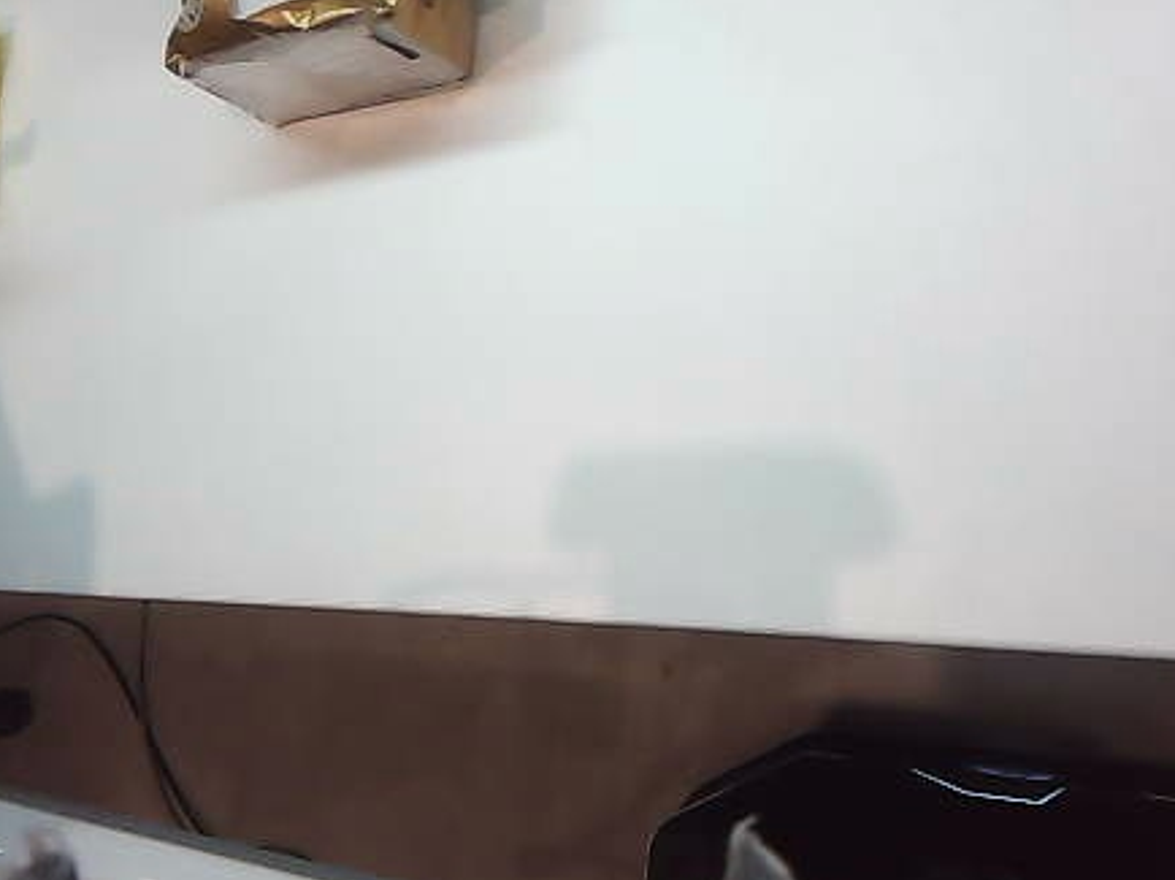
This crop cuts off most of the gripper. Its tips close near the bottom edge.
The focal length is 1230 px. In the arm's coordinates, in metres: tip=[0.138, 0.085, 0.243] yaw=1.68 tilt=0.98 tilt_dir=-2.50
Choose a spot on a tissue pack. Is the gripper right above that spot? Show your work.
Tissue pack: pixel (383, 39)
Where the gripper would land: (1108, 758)
Gap right in the image ~ -0.181 m
Gap up in the image ~ 0.208 m
Image right, in the arm's axes = (cos(yaw), sin(yaw)) = (cos(1.68), sin(1.68)) = (-0.109, 0.994)
Image up, in the arm's axes = (-sin(yaw), cos(yaw)) = (-0.994, -0.109)
Move = gap right * image right + gap up * image up = -0.181 * (-0.109, 0.994) + 0.208 * (-0.994, -0.109) = (-0.187, -0.203) m
New position = tip + move = (0.138, 0.085) + (-0.187, -0.203) = (-0.049, -0.118) m
Distance to move = sqrt((-0.187)**2 + (-0.203)**2) = 0.276 m
Lined up (within 0.02 m)? 0.276 >= 0.02, so no
